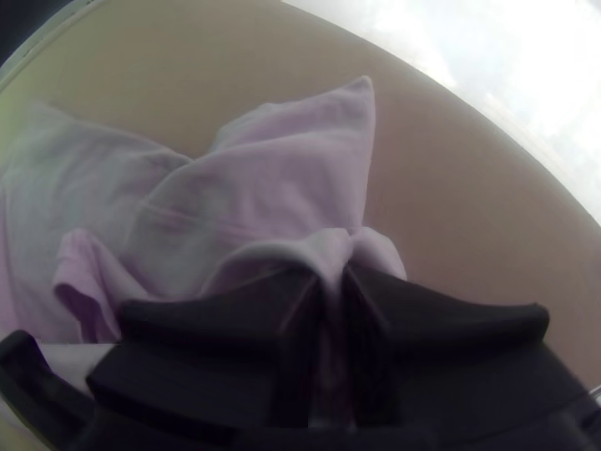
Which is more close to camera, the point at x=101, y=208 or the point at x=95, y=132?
point at x=101, y=208
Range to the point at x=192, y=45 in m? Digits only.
0.247
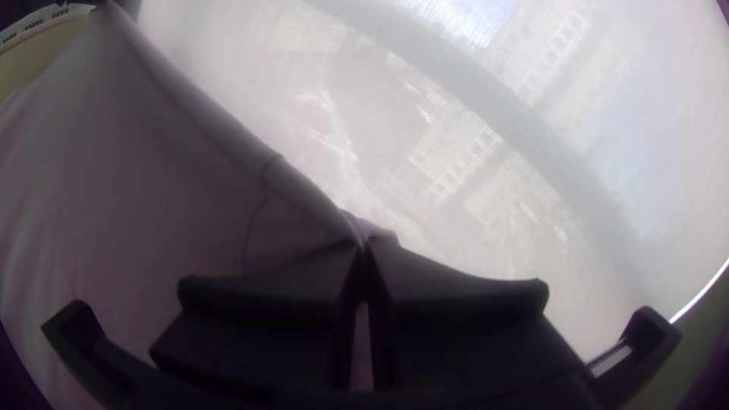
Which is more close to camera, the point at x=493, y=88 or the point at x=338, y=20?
point at x=493, y=88
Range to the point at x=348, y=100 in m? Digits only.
0.374
